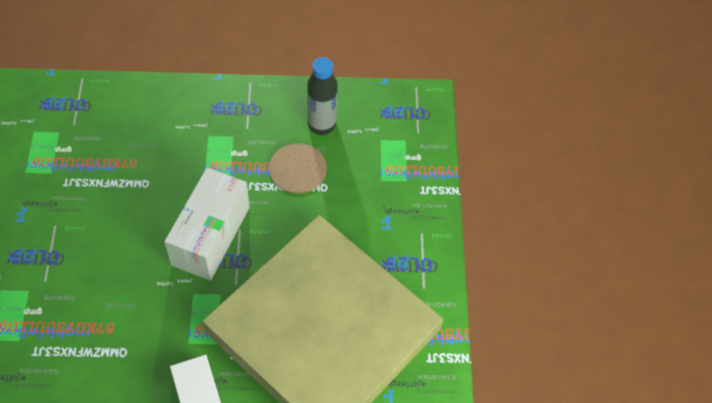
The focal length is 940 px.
1. what is distance of the bottle at (x=321, y=97) to the camera
Report lengths in m. Format: JSON
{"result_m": 1.42}
2. How far away does pixel (x=78, y=332) sit from the point where this was shot (m)? Format: JSON
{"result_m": 1.32}
3. Distance of pixel (x=413, y=378) from the lens (m)? Format: JSON
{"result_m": 1.31}
4. The box at (x=207, y=223) to pixel (x=522, y=338), how far (m)? Format: JSON
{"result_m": 1.14}
5. between pixel (x=433, y=78) and pixel (x=78, y=396) which is further from camera
Format: JSON
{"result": "pixel (x=433, y=78)"}
6. Figure out whether the coaster at (x=297, y=168) or pixel (x=290, y=354) is nearer the camera. Format: JSON
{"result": "pixel (x=290, y=354)"}
7. Find the distance between the coaster at (x=297, y=168) and pixel (x=337, y=357). Report lengths in m. Format: JSON
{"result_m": 0.33}
